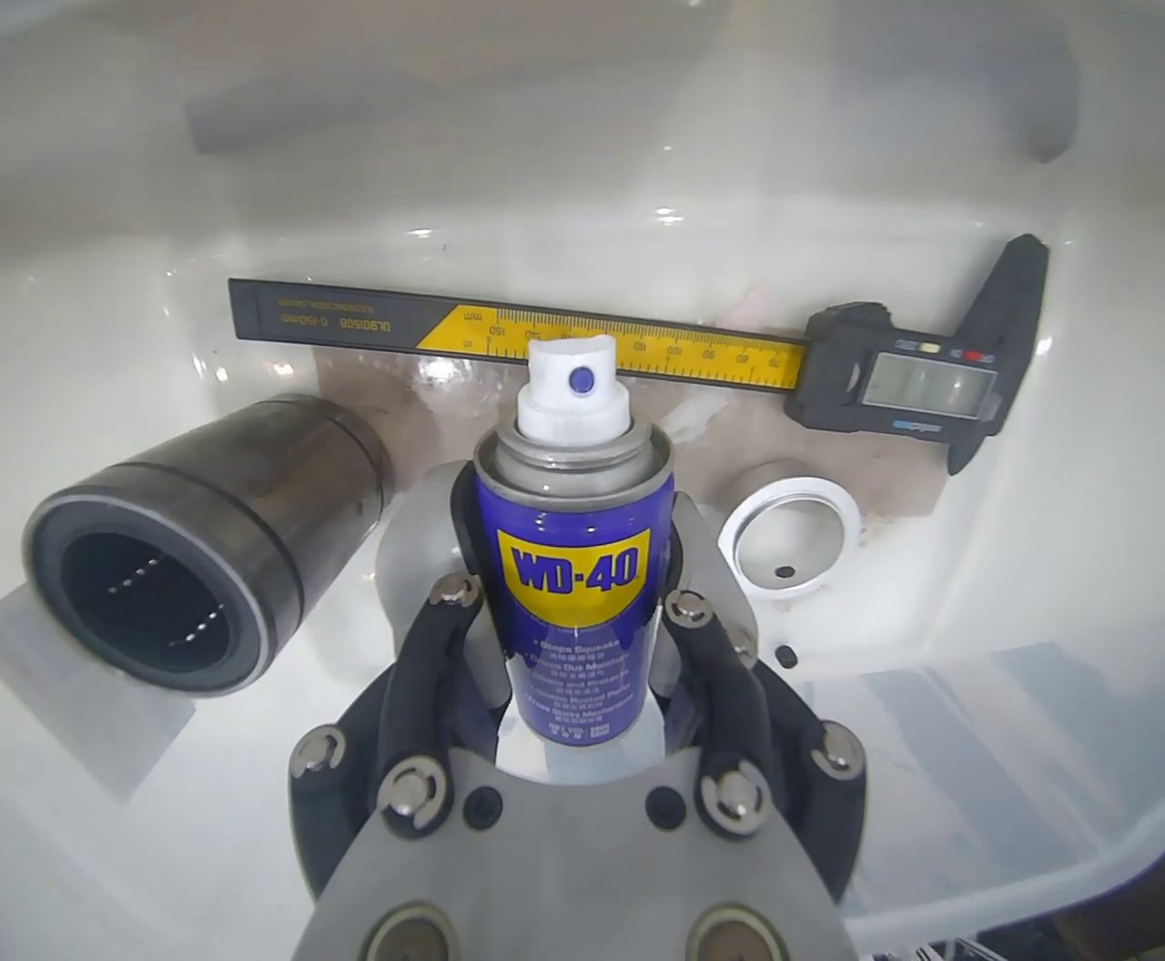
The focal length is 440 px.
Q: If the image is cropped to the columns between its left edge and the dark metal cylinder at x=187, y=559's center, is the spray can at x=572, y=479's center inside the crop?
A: No
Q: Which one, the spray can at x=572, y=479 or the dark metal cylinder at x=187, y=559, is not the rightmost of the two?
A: The dark metal cylinder
